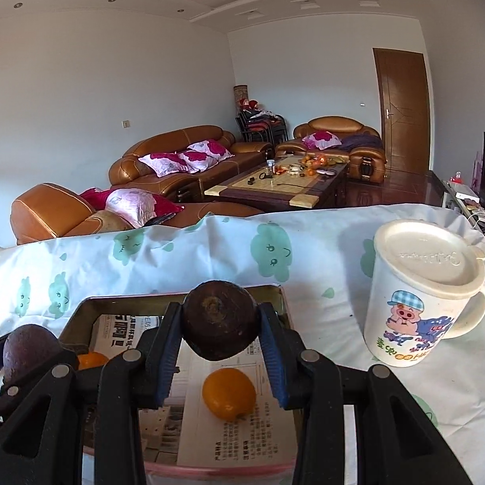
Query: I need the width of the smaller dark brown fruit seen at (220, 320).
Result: Approximately 3.8 cm.
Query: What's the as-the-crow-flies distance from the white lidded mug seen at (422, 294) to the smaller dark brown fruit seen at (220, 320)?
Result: Approximately 12.1 cm.
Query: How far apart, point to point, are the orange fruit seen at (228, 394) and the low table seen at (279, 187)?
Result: Approximately 153.9 cm.
